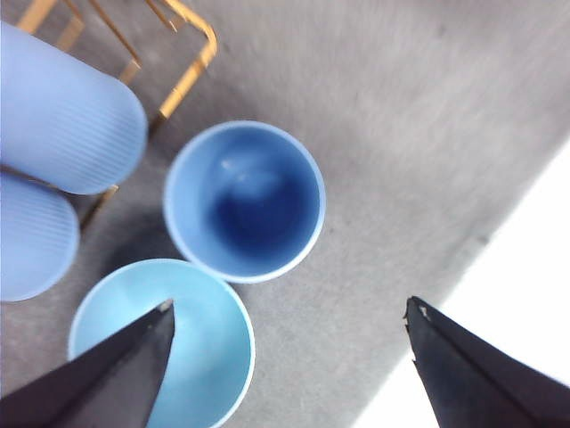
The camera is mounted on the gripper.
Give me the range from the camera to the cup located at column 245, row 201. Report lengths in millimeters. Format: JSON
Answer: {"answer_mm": 319}
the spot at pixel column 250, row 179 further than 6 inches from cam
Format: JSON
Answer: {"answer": true}
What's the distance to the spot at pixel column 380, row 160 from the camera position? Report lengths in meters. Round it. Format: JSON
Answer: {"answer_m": 0.32}
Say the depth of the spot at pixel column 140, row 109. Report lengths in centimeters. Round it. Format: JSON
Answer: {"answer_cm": 28}
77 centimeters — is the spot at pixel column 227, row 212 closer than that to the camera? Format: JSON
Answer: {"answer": true}
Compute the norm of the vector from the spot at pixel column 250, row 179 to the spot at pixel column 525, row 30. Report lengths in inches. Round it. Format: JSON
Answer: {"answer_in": 10}
